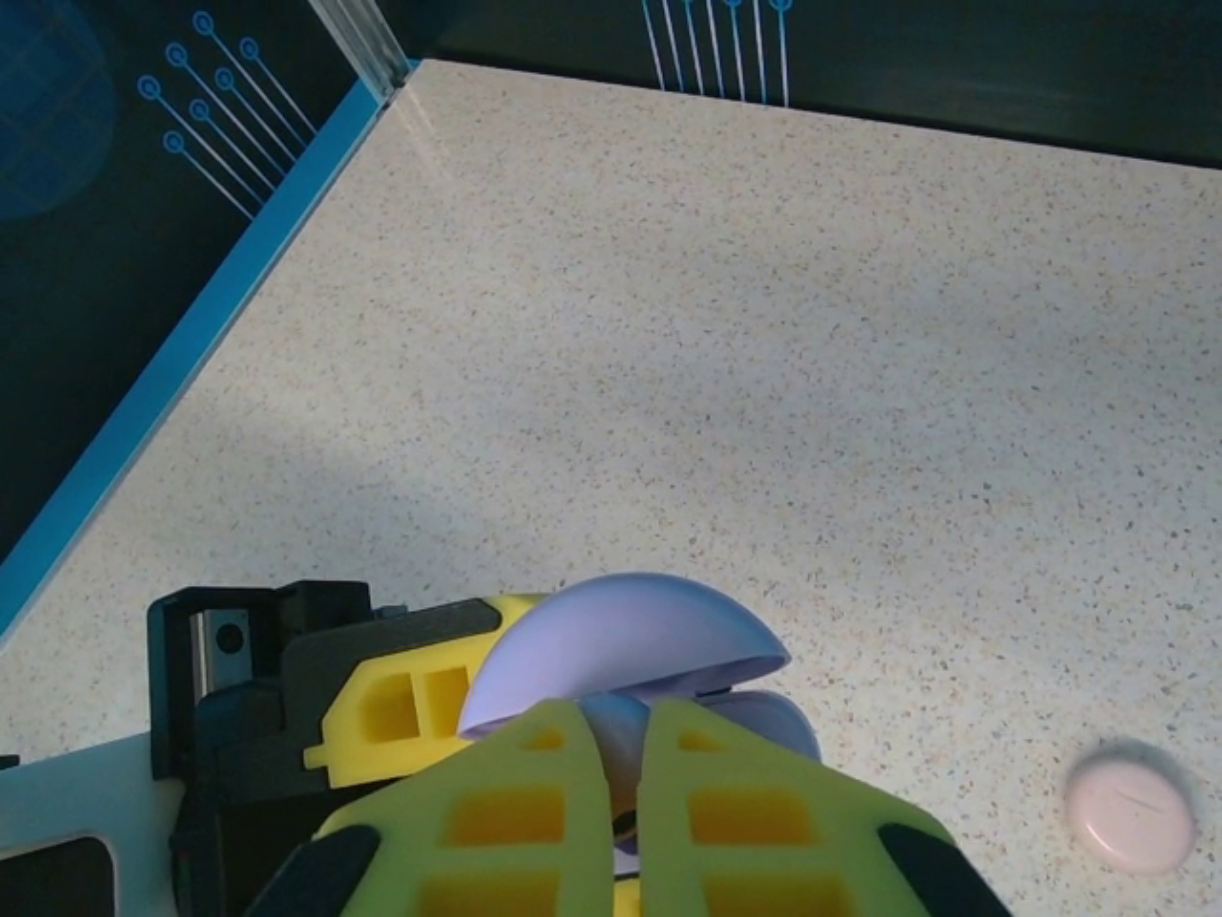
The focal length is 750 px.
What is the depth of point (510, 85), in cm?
68.1
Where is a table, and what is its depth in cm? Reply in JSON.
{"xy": [802, 287], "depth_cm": 51.0}
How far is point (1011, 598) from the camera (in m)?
0.398
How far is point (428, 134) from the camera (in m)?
0.684
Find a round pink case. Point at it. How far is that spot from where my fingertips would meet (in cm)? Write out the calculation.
Where the fingertips would meet: at (624, 744), depth ≈ 9.3 cm
Round pink case: at (1131, 807), depth ≈ 33.7 cm
Forward = object depth - fingertip depth = 33.7 - 9.3 = 24.4 cm
Right of the fingertips ≈ 23.4 cm
Down from the fingertips ≈ 12.1 cm
Total distance = √(forward² + right² + down²) = √(24.4² + 23.4² + 12.1²) = 35.9 cm
